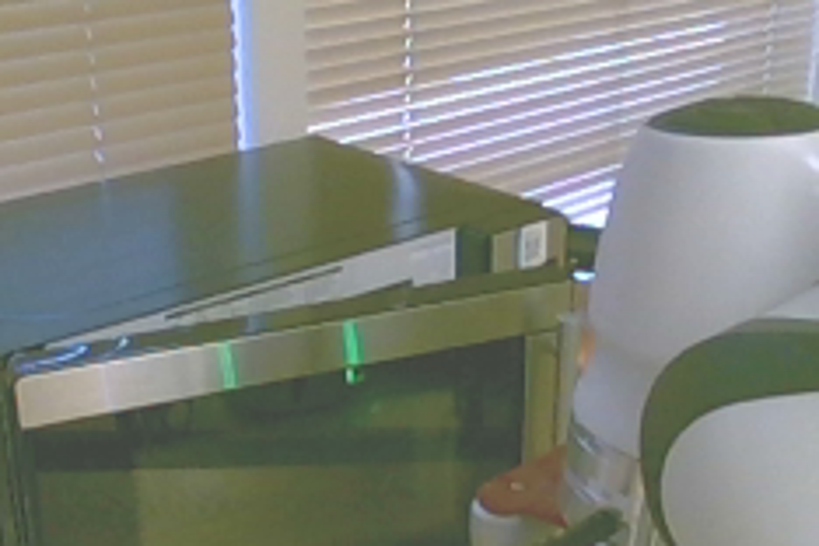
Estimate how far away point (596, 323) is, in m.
0.537
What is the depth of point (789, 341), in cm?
39.8
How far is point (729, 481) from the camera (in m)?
0.403
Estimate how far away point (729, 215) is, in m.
0.480
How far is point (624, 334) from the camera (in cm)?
51.7
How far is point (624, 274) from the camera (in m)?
0.512
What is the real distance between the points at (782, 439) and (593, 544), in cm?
15.6
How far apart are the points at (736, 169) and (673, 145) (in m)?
0.026
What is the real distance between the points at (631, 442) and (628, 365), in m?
0.030
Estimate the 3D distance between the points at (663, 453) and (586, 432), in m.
0.121
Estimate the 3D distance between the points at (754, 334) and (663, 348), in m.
0.097
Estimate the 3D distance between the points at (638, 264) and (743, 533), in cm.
13.4
